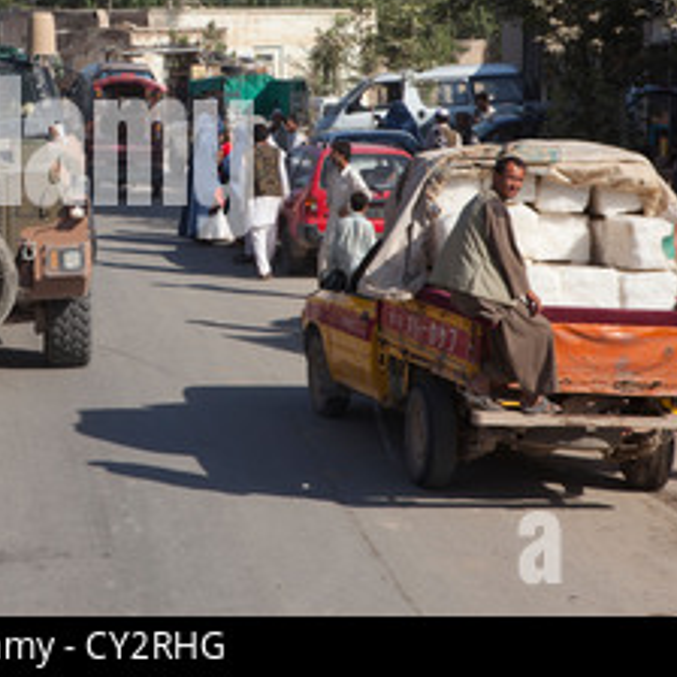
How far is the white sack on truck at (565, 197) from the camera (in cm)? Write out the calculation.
Endpoints: (535, 193), (588, 204)
Physical span: about 33.5 cm
Span in pixels = sqrt((588 - 535)^2 + (204 - 193)^2) = 54 px
Focal length: about 1680 px
Depth = focal length * physical span / span in pixels = 1680 * 33.5 / 54 = 1042.2 cm
